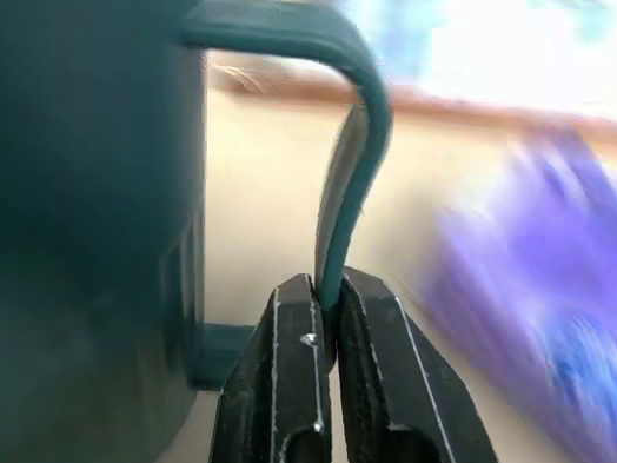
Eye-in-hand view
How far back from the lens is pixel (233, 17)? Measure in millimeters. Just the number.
63
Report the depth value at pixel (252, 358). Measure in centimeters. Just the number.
6.8
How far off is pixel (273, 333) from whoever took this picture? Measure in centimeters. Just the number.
7.1
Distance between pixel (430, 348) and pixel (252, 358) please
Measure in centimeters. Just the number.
2.6
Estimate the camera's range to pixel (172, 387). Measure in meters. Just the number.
0.097
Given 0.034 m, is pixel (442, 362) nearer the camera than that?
No
